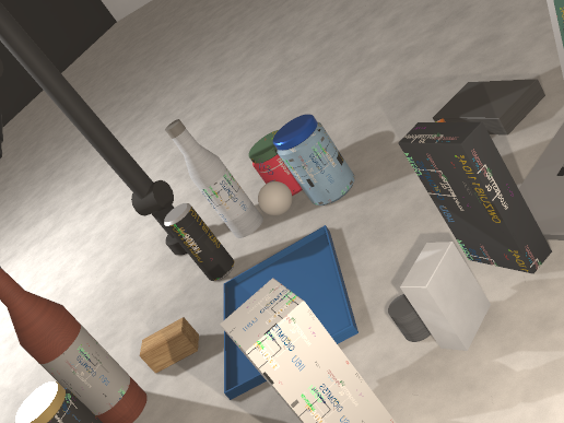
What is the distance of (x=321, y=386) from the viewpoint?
64.1 centimetres

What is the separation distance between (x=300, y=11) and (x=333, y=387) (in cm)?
180.6

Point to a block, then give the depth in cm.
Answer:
[169,345], 103.1 cm

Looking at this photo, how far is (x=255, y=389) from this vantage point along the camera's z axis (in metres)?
0.894

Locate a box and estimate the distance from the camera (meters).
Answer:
[446,295], 0.733 meters

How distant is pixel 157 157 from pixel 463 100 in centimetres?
100.7

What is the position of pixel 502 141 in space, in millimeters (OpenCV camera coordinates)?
(306, -97, 1028)

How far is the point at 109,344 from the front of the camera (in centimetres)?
121.3

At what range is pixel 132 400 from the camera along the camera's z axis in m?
0.986

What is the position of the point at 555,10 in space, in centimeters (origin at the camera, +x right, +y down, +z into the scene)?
(34.2, -25.2, 93.3)

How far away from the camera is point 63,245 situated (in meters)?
1.794

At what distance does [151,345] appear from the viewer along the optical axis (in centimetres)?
103.9

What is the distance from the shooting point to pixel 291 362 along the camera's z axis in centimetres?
62.3

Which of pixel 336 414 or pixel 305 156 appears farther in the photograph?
pixel 305 156

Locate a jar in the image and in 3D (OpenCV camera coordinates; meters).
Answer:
(314,160), at (0.049, -0.080, 1.121)

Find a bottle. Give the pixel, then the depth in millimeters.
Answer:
[216,183], 1195 millimeters

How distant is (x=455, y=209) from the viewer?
0.804m

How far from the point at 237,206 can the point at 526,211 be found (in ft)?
1.828

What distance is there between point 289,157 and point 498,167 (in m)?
0.437
